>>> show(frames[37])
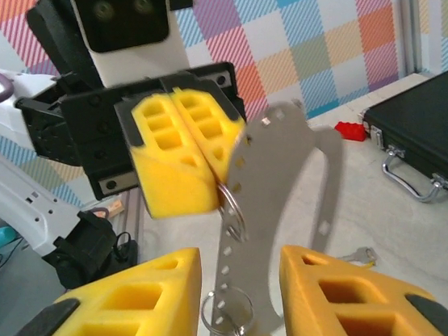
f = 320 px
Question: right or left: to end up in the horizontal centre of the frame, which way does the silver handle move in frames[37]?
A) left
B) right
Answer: A)

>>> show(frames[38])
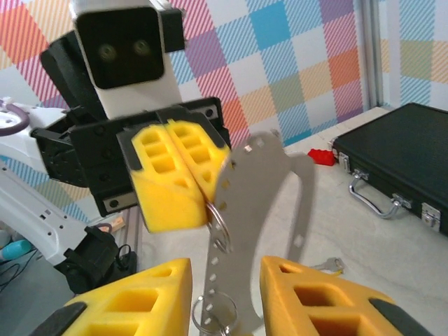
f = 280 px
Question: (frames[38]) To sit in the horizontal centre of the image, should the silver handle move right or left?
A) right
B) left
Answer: B)

